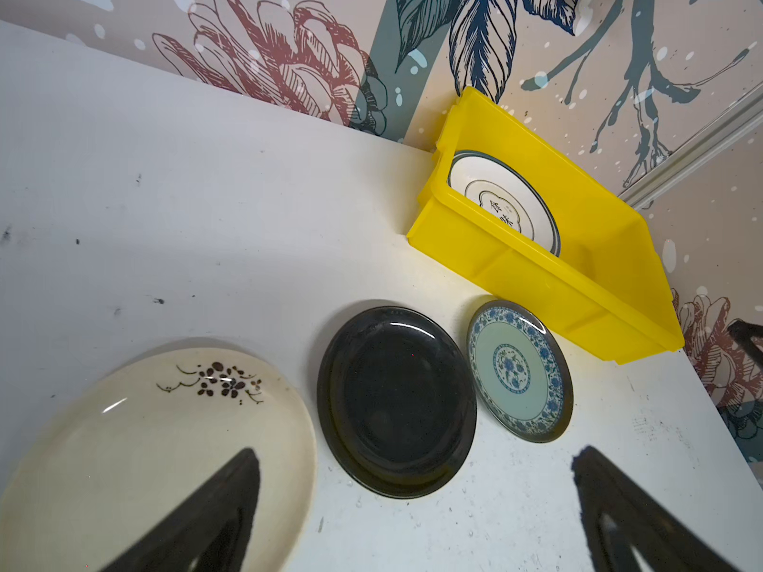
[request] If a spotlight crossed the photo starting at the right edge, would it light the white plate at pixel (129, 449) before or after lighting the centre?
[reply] after
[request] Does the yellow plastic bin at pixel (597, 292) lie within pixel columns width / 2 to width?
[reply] yes
